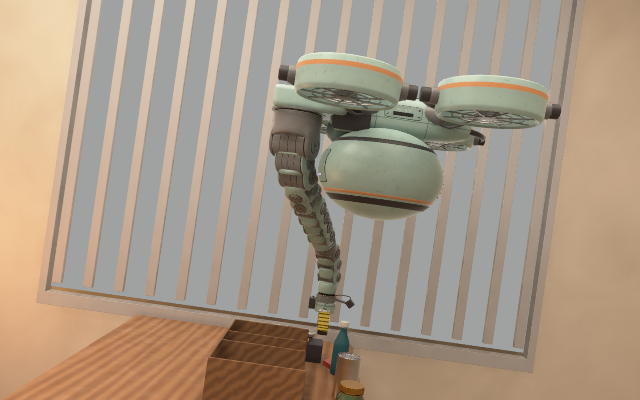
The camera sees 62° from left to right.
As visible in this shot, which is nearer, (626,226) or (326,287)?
(326,287)

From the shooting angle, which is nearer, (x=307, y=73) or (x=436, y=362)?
(x=307, y=73)

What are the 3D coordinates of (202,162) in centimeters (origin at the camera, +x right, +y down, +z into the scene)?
(-46.0, -14.7, 208.9)

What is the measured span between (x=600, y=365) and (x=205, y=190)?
1741 millimetres

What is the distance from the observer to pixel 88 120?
2.11m

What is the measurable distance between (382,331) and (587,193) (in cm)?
100.2

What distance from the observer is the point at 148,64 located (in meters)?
2.09

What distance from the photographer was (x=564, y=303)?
7.090 feet

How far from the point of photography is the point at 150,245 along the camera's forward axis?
2110mm

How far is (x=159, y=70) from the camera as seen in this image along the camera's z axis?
2113 millimetres

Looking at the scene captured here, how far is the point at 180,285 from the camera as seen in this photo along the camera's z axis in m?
2.09

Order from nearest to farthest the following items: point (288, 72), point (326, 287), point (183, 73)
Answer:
1. point (288, 72)
2. point (326, 287)
3. point (183, 73)

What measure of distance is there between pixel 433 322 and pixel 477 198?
0.52m

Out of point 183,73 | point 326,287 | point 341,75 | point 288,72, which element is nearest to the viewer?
point 341,75

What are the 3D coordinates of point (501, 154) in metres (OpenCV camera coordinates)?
(0.720, -0.181, 2.115)

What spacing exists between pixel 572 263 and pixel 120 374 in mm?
1734

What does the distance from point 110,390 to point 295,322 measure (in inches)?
36.65

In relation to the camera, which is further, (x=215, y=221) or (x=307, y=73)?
(x=215, y=221)

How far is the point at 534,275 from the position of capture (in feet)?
7.01

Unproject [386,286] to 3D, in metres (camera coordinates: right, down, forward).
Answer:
(0.263, 0.343, 2.112)

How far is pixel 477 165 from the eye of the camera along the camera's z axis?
2.09 metres

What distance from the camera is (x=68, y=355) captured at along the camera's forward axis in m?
2.15

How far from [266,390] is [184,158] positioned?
111.1 cm
